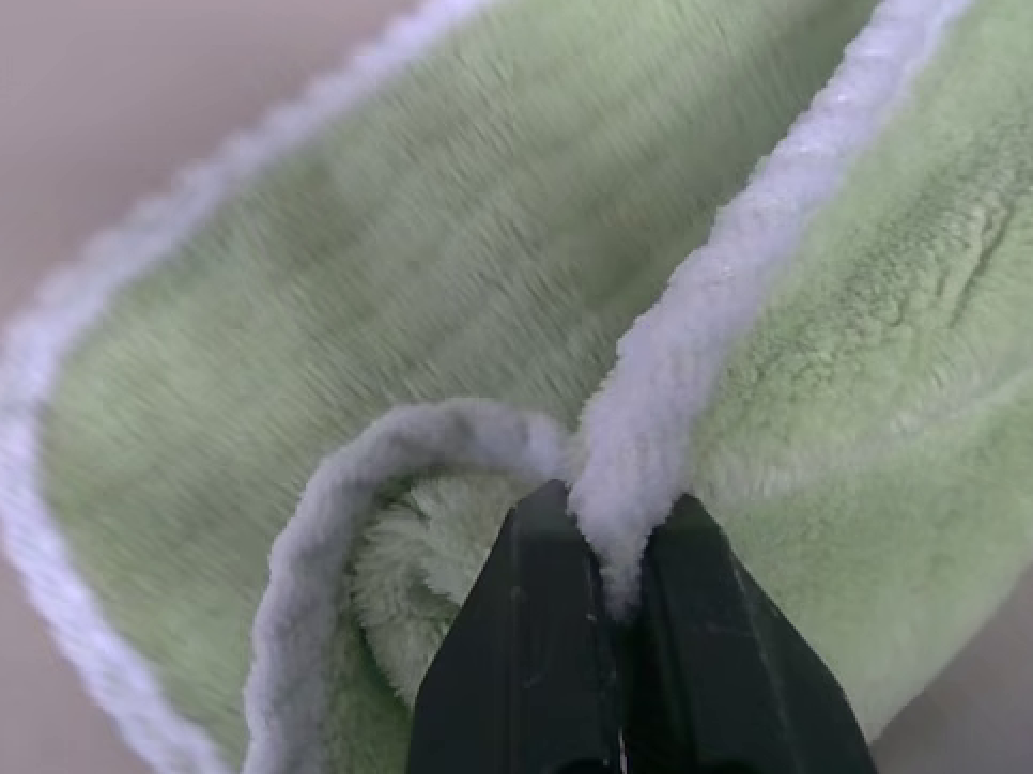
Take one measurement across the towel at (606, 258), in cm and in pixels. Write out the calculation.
Actual span ≈ 14.4 cm
Edges: (423, 6), (918, 688)
Span in the image = √((918 - 423)² + (688 - 6)²) = 843 px
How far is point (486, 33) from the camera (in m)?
0.156
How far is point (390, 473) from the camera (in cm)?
11.0
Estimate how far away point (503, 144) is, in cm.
15.0
